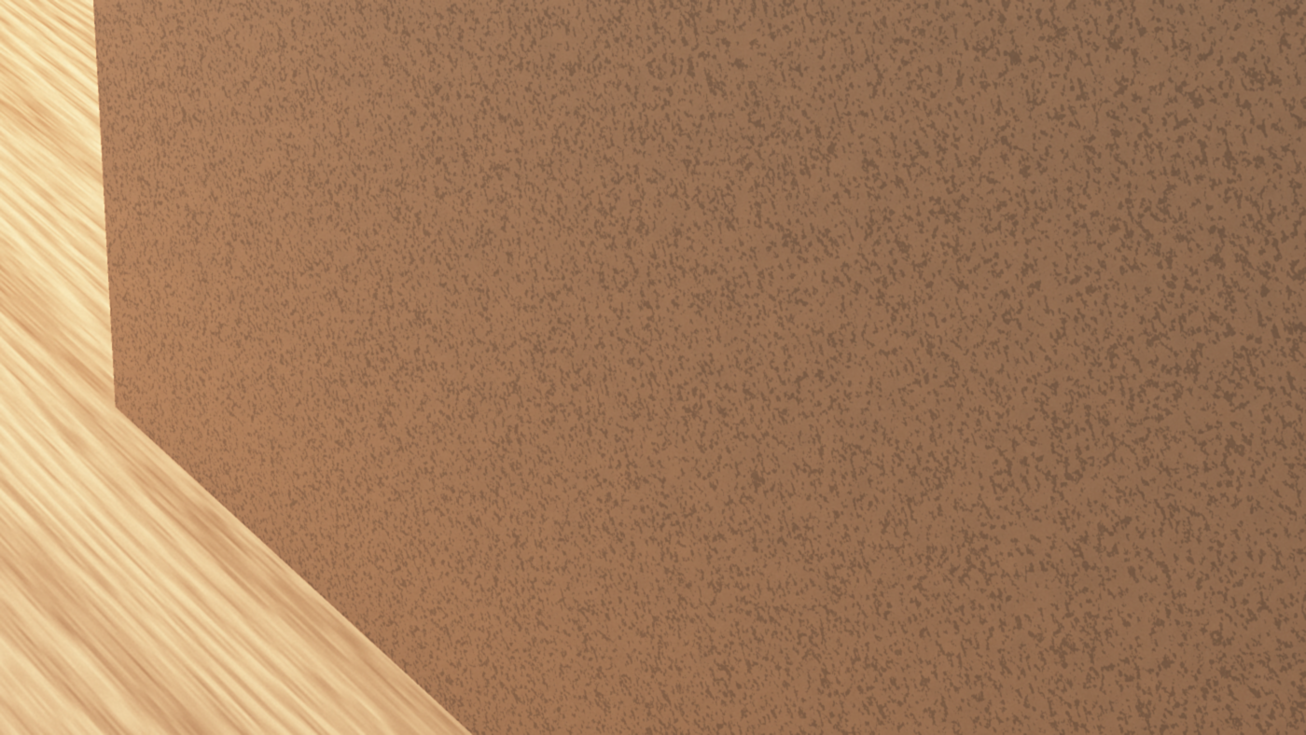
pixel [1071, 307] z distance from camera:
11.2 inches
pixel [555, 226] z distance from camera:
14.3 inches
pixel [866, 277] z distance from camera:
12.3 inches
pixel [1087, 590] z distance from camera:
11.6 inches
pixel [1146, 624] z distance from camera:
11.3 inches
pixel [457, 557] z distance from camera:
16.1 inches
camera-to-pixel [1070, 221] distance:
11.1 inches
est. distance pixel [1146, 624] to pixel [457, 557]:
5.7 inches
